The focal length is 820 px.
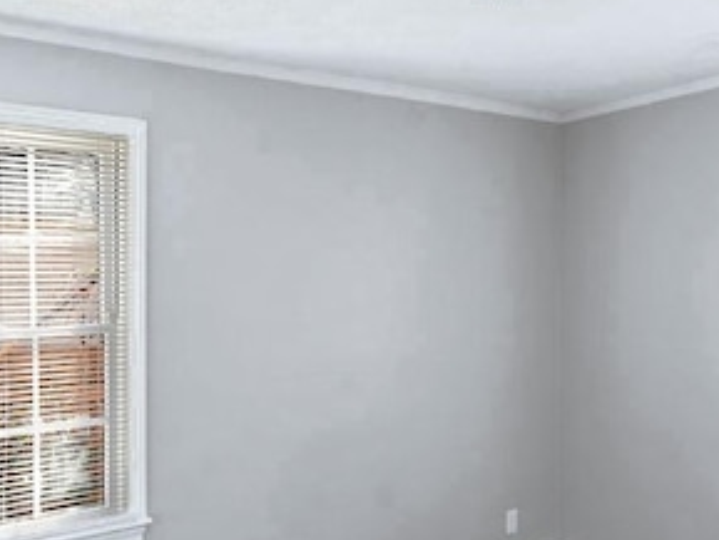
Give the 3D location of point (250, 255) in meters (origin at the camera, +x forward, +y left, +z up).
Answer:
(3.46, 0.43, 0.05)

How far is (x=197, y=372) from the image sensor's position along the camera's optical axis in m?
3.31

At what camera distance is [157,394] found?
10.6 feet

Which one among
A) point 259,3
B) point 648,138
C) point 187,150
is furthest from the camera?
point 648,138

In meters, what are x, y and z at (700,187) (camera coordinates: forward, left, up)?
(3.71, -1.59, 0.38)

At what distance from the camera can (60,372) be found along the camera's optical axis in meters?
3.08

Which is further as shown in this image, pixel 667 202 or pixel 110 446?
pixel 667 202

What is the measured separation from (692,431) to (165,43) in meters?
2.81

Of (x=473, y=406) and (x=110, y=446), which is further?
(x=473, y=406)

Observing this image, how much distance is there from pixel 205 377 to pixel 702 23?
7.49 ft

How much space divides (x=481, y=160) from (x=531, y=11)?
140 cm

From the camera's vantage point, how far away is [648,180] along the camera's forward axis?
3.97m

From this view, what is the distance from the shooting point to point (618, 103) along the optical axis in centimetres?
411

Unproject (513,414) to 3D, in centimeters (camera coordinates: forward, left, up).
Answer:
(424, -83, -77)

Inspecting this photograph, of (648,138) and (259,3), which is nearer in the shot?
(259,3)

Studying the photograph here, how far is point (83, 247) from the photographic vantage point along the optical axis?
3149 mm

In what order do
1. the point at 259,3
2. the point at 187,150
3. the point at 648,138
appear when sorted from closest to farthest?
the point at 259,3 → the point at 187,150 → the point at 648,138

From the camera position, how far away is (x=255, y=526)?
3.41 m

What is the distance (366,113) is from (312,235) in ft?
2.06

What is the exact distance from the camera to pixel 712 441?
3.58 meters

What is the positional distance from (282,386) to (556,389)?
1693 mm

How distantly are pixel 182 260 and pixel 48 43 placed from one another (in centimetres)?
85

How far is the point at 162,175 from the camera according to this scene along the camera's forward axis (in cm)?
327
